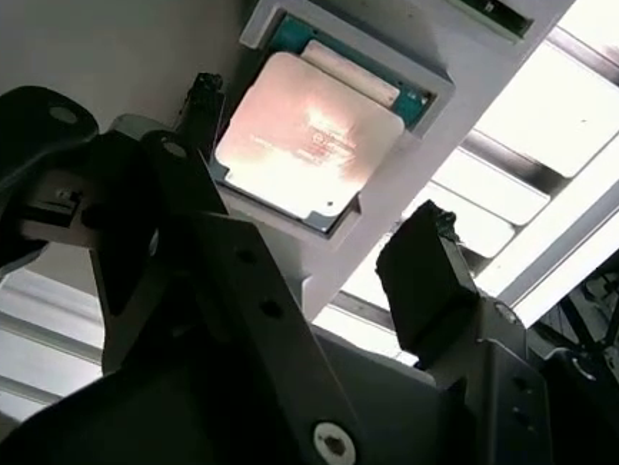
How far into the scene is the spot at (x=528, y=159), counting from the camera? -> 19.0 cm.
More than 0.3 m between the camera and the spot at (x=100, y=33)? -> No.
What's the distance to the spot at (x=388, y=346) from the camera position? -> 24.2 cm.
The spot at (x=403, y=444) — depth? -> 7.7 cm.
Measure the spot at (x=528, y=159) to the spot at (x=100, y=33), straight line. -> 13.9 cm.
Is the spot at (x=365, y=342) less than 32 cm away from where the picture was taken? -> Yes.
